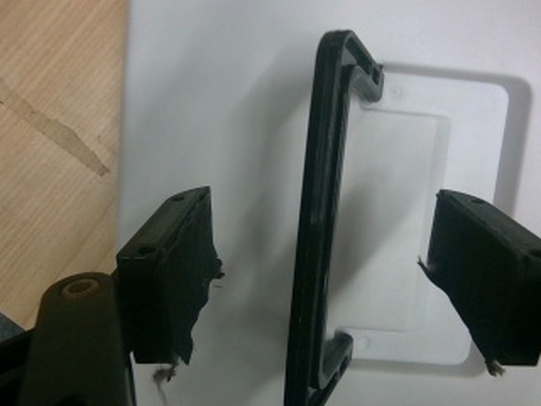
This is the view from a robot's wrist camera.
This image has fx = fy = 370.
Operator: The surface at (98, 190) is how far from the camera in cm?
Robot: Roughly 16.3 cm.
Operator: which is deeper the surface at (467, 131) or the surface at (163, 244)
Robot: The surface at (467, 131).
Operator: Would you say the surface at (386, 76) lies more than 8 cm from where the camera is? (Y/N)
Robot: Y.
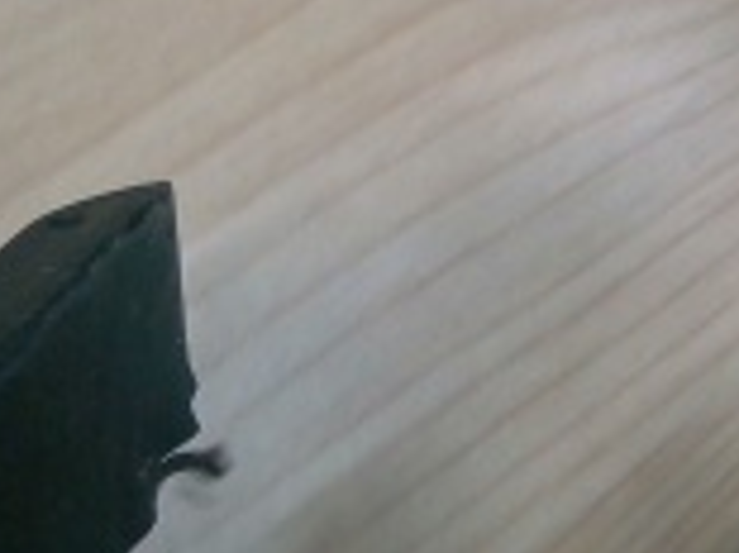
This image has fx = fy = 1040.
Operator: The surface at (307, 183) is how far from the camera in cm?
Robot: Roughly 14.6 cm.
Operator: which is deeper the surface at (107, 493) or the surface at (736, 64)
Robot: The surface at (736, 64).
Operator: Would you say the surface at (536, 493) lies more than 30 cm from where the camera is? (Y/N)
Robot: N.
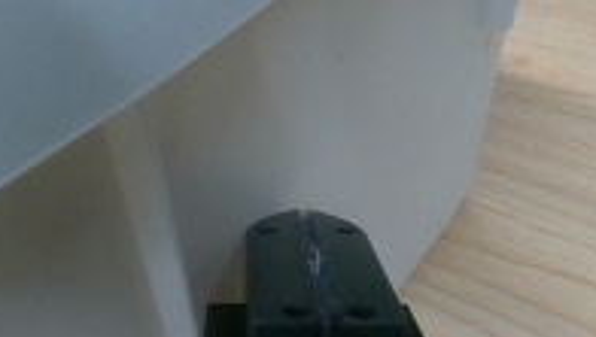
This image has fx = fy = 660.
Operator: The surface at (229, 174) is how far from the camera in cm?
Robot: Roughly 9.0 cm.
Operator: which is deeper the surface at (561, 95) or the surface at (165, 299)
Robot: The surface at (561, 95).
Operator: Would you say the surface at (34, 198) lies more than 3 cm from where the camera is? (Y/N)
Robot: Y.
